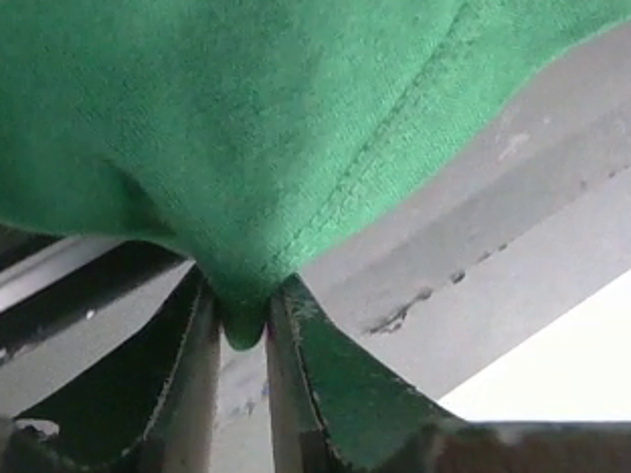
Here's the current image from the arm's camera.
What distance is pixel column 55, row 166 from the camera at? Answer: Looks like 10.8 cm.
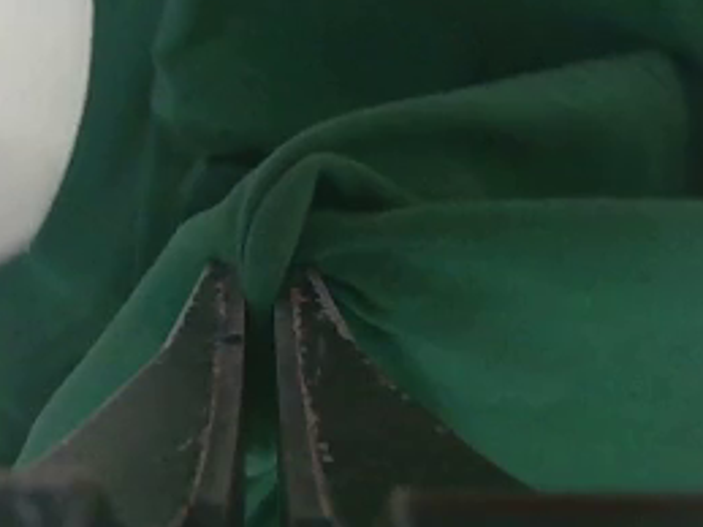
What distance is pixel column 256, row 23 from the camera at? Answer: Looks like 26.6 cm.
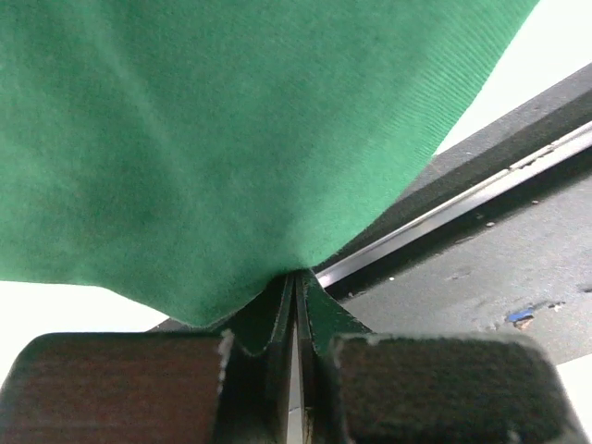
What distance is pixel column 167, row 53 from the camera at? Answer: Looks like 7.5 cm.
